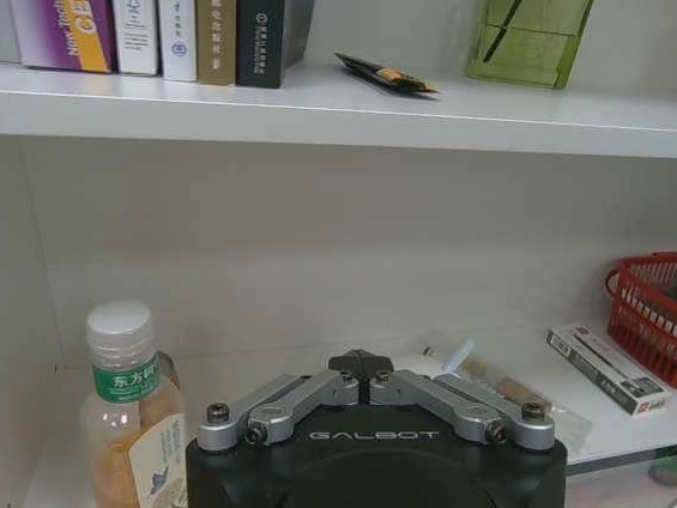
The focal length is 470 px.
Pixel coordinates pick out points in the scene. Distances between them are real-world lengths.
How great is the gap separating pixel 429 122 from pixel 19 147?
364mm

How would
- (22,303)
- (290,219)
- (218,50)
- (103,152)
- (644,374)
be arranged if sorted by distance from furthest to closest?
(644,374), (290,219), (103,152), (22,303), (218,50)

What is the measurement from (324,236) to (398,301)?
146 millimetres

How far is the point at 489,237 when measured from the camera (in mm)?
607

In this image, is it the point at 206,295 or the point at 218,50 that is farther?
the point at 206,295

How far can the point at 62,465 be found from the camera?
421 mm

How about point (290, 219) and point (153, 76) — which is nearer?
point (153, 76)

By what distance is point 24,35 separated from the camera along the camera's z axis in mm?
228

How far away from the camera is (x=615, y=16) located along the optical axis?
51.3 centimetres

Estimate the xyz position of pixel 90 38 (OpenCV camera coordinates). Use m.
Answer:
(-0.125, -0.108, 0.235)

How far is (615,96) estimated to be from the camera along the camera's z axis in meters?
0.454

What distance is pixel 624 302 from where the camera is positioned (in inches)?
25.75

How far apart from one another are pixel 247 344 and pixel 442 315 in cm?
26.6

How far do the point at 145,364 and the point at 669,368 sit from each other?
0.642 metres

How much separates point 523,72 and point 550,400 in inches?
14.76

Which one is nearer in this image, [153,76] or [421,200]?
[153,76]

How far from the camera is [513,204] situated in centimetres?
59.3

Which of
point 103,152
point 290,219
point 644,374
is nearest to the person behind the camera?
point 103,152

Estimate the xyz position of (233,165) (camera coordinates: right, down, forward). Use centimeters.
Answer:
(-10.6, -8.8, 47.3)

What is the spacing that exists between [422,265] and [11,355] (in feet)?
1.433

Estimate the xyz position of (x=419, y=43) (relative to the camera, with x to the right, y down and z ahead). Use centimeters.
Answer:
(8.0, -20.7, 46.5)

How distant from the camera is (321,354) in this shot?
23.59 inches

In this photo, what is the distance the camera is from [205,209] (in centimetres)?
48.6
